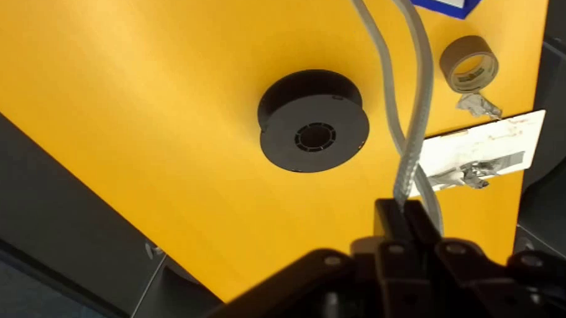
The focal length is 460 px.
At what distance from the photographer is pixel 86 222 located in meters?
2.637

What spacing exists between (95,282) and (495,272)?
3.410 m

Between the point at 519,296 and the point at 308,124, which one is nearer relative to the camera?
the point at 519,296

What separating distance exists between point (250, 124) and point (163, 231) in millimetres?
410

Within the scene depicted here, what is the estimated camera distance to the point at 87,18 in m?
0.690

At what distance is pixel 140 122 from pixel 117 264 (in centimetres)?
243.3

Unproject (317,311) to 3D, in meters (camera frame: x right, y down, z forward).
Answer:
(0.009, 0.039, 0.115)

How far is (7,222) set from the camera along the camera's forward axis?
2.565m

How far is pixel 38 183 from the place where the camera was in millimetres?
2357

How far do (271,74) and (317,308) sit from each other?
0.705m

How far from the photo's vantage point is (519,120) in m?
0.933

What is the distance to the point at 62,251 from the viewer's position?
9.298ft

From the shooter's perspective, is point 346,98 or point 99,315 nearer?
point 346,98

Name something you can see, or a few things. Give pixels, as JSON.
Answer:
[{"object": "strings", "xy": [425, 66]}]

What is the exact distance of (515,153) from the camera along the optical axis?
1.013m

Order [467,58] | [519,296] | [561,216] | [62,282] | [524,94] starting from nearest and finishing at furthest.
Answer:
[519,296] < [467,58] < [524,94] < [561,216] < [62,282]

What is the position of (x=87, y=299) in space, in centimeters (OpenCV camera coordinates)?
(-132.6, 96.0, 320.9)

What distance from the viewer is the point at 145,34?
71.7 centimetres
